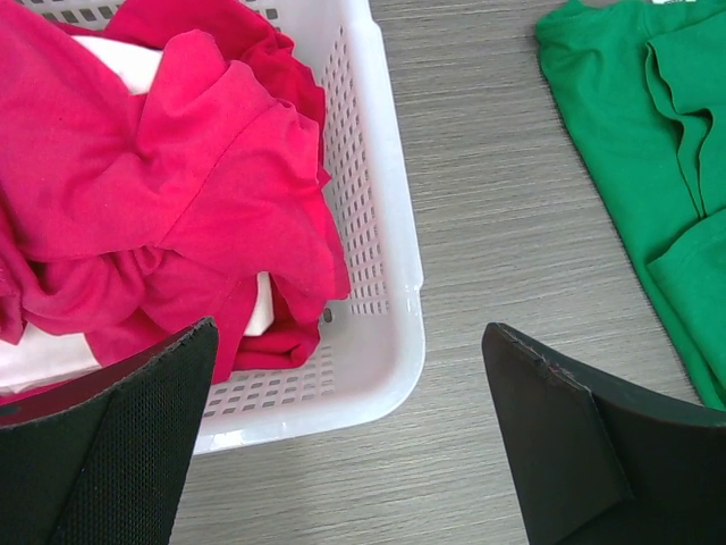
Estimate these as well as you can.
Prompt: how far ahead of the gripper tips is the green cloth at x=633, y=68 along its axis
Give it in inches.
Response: 9.9 in

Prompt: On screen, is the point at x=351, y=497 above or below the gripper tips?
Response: below

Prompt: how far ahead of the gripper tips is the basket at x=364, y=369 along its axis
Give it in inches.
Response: 1.3 in

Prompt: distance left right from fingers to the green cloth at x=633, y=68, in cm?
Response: 21.1 cm to the right

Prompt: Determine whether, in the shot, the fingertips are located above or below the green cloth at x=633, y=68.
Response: below

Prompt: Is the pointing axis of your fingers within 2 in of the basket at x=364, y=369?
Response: no

